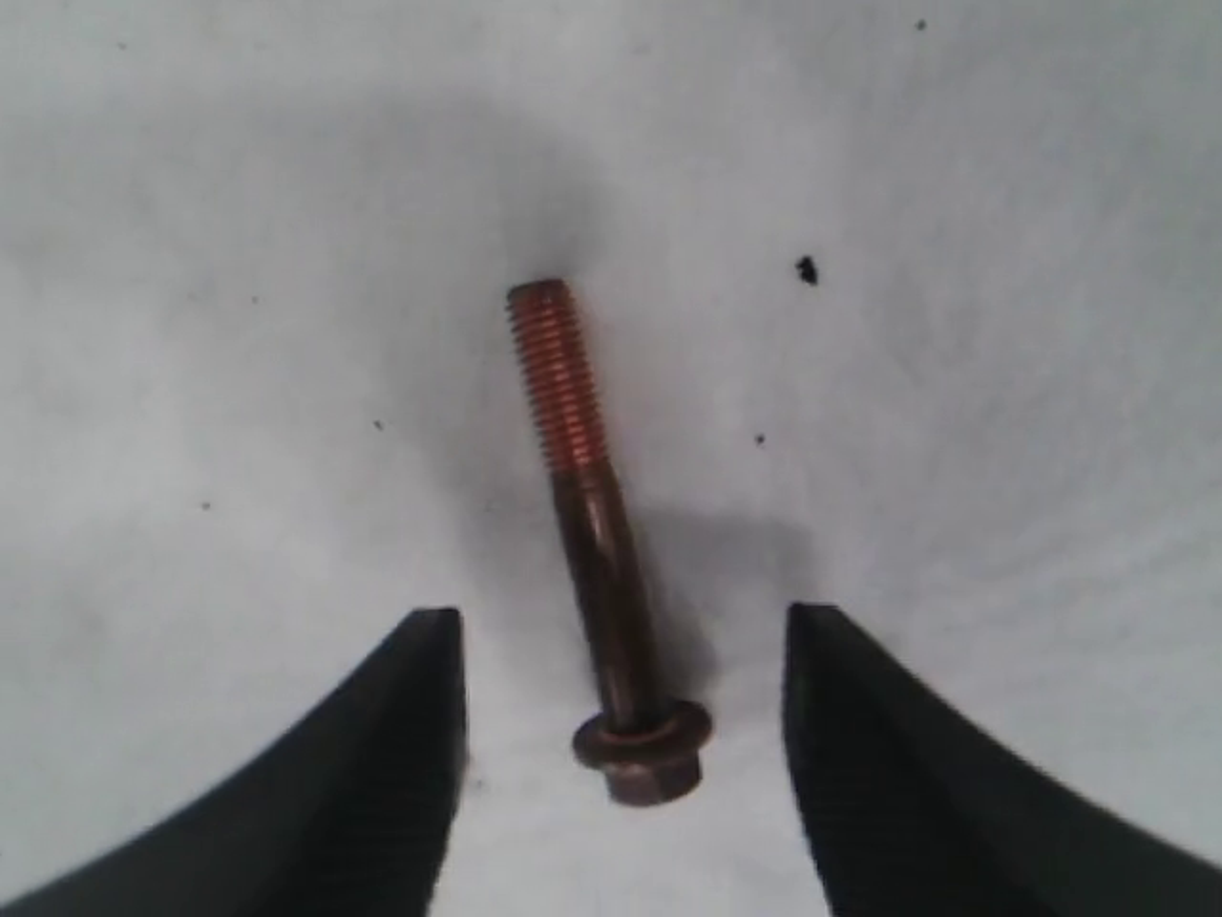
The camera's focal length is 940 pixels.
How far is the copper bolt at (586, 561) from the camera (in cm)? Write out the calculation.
Physical size ≈ 7.2 cm
Opposite edges: (512, 334), (664, 801)
Size in the image = sqrt((664 - 512)^2 + (801 - 334)^2) = 491 px
Depth = focal length * physical size / size in the image = 940 * 7.2 / 491 = 13.8 cm
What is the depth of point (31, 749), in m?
0.172
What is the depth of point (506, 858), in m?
0.160
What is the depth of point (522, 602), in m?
0.149
